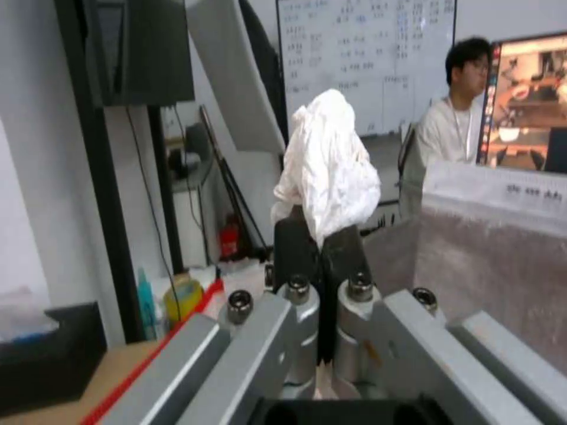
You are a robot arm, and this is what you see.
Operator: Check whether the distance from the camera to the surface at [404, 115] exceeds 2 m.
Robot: yes
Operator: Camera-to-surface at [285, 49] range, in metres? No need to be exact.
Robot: 2.7 m
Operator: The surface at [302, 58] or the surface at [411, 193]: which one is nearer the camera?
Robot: the surface at [411, 193]
